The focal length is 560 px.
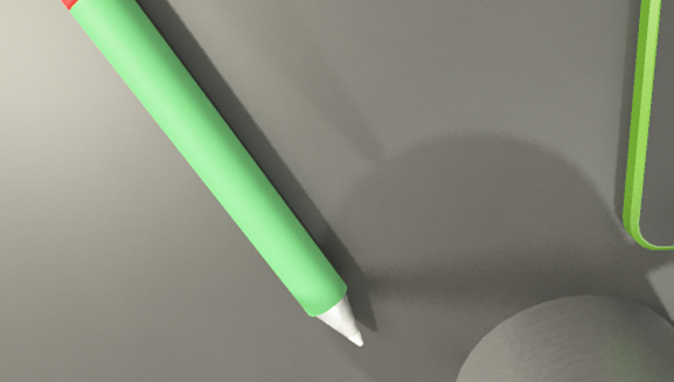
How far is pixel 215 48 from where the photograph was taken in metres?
0.160

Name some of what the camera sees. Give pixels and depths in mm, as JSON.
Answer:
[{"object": "marker", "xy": [193, 125], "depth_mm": 152}]

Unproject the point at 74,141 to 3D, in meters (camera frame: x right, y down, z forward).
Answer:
(-0.077, -0.014, 0.170)

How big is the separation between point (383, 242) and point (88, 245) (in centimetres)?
9.4

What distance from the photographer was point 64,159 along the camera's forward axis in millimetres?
172

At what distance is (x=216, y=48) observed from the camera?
0.524ft

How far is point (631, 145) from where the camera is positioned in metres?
0.162

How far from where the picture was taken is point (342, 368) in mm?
195

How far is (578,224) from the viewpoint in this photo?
6.85 inches

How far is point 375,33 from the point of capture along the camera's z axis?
0.515 ft

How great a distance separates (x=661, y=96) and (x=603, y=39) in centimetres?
2.2

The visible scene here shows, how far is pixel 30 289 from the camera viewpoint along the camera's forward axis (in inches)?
7.38

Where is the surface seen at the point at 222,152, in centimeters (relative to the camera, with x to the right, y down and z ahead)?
(-3.1, -1.0, 15.5)
